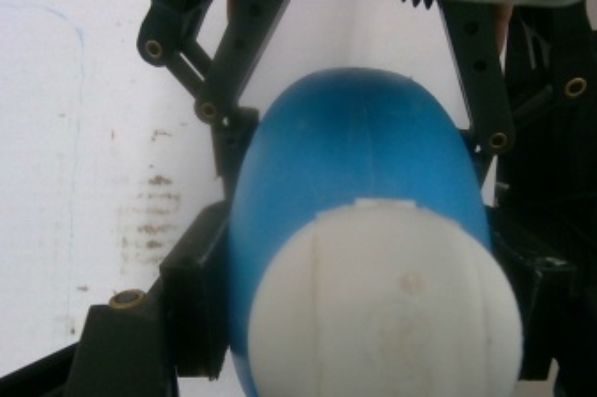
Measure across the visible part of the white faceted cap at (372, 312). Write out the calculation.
Physical size ≈ 3.9 cm
Edge pixels: (252, 312), (518, 312)
Size in the image = 518 - 252 = 266 px
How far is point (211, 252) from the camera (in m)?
0.08
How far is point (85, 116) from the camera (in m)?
0.27
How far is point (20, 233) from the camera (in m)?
0.27
